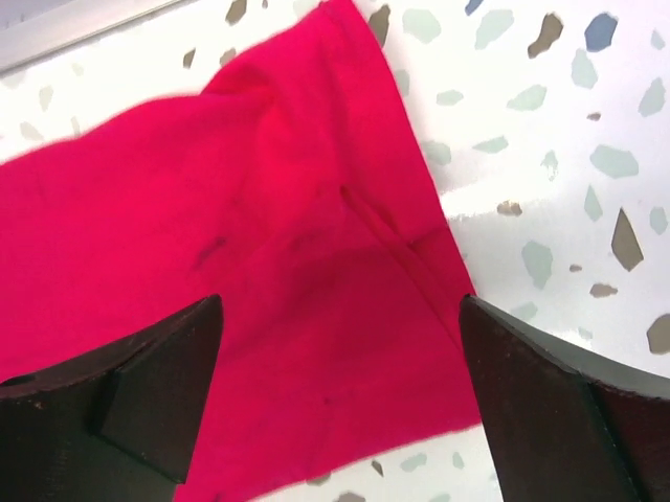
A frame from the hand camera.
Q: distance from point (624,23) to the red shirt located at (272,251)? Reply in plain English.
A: The real-world distance between point (624,23) and the red shirt located at (272,251) is approximately 18.4 centimetres.
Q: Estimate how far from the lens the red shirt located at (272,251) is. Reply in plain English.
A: The camera depth at the red shirt located at (272,251) is 20.0 centimetres.
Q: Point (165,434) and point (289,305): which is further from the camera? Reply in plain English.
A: Of point (165,434) and point (289,305), the one with the larger depth is point (289,305).
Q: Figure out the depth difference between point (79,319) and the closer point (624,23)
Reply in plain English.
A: The depth of point (79,319) exceeds that of point (624,23) by 4.2 centimetres.
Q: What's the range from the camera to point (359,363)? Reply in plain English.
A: The distance from the camera to point (359,363) is 20.1 centimetres.
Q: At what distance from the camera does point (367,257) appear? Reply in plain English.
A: The camera depth at point (367,257) is 19.5 centimetres.
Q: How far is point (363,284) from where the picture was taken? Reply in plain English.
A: Point (363,284) lies at roughly 19.7 centimetres from the camera.
